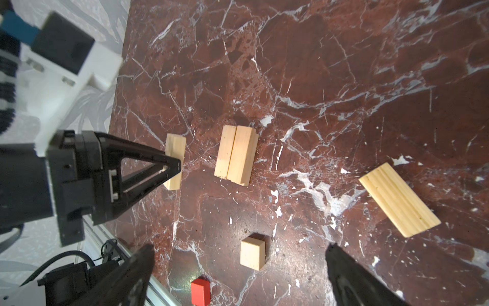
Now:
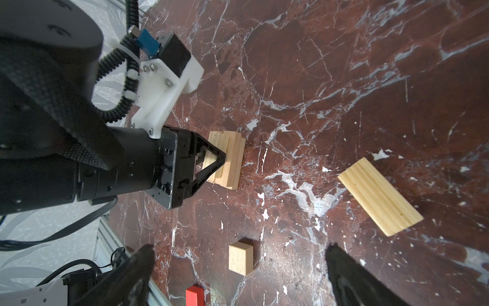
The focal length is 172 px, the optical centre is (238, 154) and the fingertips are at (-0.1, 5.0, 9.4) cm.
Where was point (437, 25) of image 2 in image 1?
[465, 39]
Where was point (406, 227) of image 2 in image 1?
[424, 229]
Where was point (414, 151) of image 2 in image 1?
[433, 159]
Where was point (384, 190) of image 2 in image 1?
[405, 195]
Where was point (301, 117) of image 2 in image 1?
[321, 117]
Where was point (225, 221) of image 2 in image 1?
[234, 216]
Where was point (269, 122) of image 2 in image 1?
[285, 120]
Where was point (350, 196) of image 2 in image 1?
[368, 197]
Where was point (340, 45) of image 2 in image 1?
[366, 47]
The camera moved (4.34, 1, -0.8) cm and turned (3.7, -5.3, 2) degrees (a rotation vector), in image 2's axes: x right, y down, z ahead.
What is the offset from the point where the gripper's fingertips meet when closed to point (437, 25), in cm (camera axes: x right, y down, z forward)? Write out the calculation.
In image 1: (465, 39)
Lens distortion: small
Corrected for the turn = (465, 39) rotated by (-3.7, 5.3, -2) degrees = (498, 31)
Shift in x = 498 − 437 = 61 px
Pixels from centre = 498 − 238 = 260 px
Depth = (focal length × move right − pixels from centre × move ahead) ÷ shift = (172 × 4.34 − 260 × (-0.8)) ÷ 61 = (746.48 − (-208)) ÷ 61 = 954.48 ÷ 61 = 15.6 cm
Right of the camera ≈ 18.0 cm
Down from the camera ≈ -10.9 cm
From the fingertips = (right, down, depth) − fingertips = (18.0, -10.9, 15.6) − (-0.1, 5.0, 9.4) = (18.1, -15.9, 6.2) cm
Between the fingers? no
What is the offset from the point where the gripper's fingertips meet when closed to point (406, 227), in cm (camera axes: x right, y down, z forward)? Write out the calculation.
In image 1: (424, 229)
Lens distortion: small
Corrected for the turn = (424, 229) rotated by (-3.7, 5.3, -2) degrees = (473, 245)
Shift in x = 473 − 406 = 67 px
Pixels from centre = 473 − 238 = 235 px
Depth = (focal length × move right − pixels from centre × move ahead) ÷ shift = (172 × 4.34 − 235 × (-0.8)) ÷ 67 = (746.48 − (-188)) ÷ 67 = 934.48 ÷ 67 = 13.9 cm
Right of the camera ≈ 13.6 cm
Down from the camera ≈ 5.5 cm
From the fingertips = (right, down, depth) − fingertips = (13.6, 5.5, 13.9) − (-0.1, 5.0, 9.4) = (13.7, 0.5, 4.5) cm
Between the fingers? no
